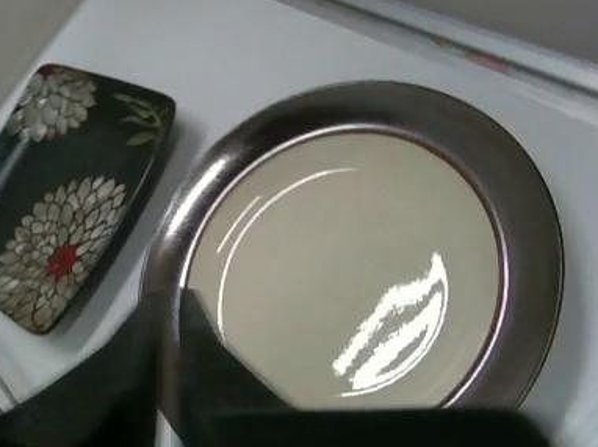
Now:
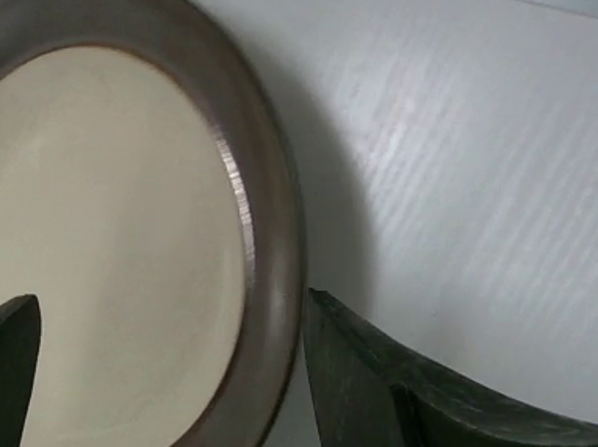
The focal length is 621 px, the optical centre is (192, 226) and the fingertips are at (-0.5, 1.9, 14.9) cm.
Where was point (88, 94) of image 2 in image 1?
[376, 169]
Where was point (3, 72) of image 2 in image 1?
[312, 136]
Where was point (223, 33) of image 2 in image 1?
[526, 154]
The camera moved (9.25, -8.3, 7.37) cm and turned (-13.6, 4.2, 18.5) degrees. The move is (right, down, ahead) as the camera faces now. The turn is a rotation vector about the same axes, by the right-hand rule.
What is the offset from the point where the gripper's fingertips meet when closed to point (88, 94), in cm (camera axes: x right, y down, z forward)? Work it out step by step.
Match in image 1: (376, 169)
Lens distortion: small
Without the rotation = (376, 169) rotated by (13.6, -4.2, -18.5) degrees = (285, -33)
Parallax in x = 285 − 88 = 197 px
Pixels from centre = 285 − 192 = 93 px
Depth = (focal length × move right − pixels from centre × move ahead) ÷ parallax = (621 × 9.25 − 93 × 7.37) ÷ 197 = (5744.25 − 685.41) ÷ 197 = 5058.84 ÷ 197 = 25.7 cm
Right of the camera = (x − centre x) × depth ÷ focal length = (88 − 192) × 25.7 ÷ 621 = -4.3 cm
Down from the camera = (y − centre y) × depth ÷ focal length = (94 − 226) × 25.7 ÷ 621 = -5.5 cm
Offset = (right, down, depth) − fingertips = (-4.3, -5.5, 25.7) − (-0.5, 1.9, 14.9) = (-3.8, -7.4, 10.8) cm
Between the fingers? no
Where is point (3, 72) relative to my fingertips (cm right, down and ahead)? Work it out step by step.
Match in image 1: (312, 136)
Lens distortion: small
Without the rotation = (312, 136) rotated by (13.6, -4.2, -18.5) degrees = (211, -48)
Parallax in x = 211 − 3 = 208 px
Pixels from centre = 211 − 192 = 19 px
Depth = (focal length × move right − pixels from centre × move ahead) ÷ parallax = (621 × 9.25 − 19 × 7.37) ÷ 208 = (5744.25 − 140.03) ÷ 208 = 5604.22 ÷ 208 = 26.9 cm
Right of the camera = (x − centre x) × depth ÷ focal length = (3 − 192) × 26.9 ÷ 621 = -8.2 cm
Down from the camera = (y − centre y) × depth ÷ focal length = (72 − 226) × 26.9 ÷ 621 = -6.7 cm
Offset = (right, down, depth) − fingertips = (-8.2, -6.7, 26.9) − (-0.5, 1.9, 14.9) = (-7.7, -8.6, 12.0) cm
Between the fingers? no
